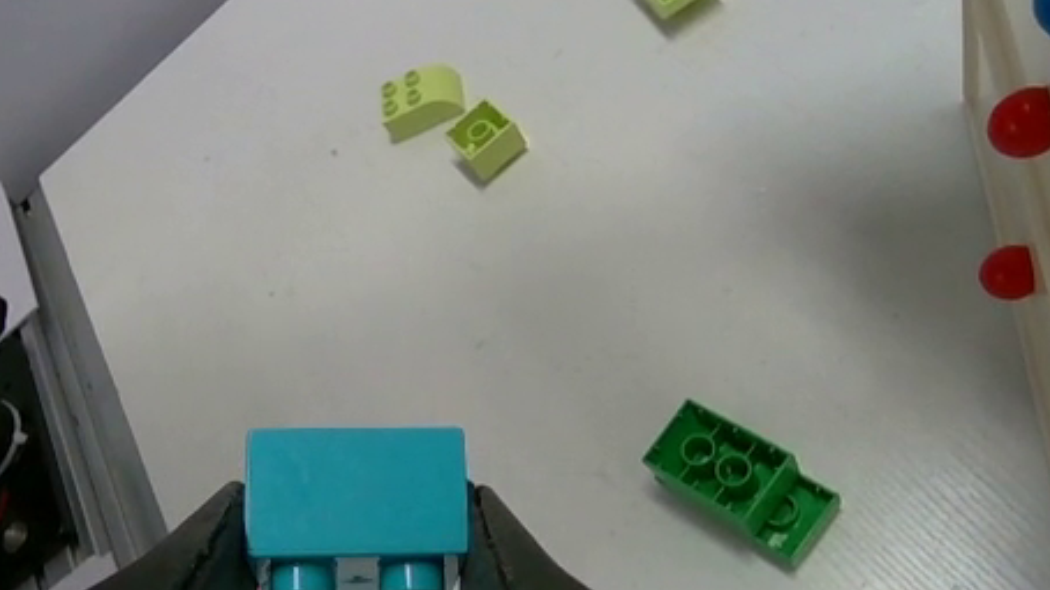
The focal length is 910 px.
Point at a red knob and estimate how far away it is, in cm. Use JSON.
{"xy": [1025, 119], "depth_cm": 24.6}
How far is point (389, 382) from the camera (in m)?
0.48
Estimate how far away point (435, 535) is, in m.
0.13
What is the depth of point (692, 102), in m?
0.46
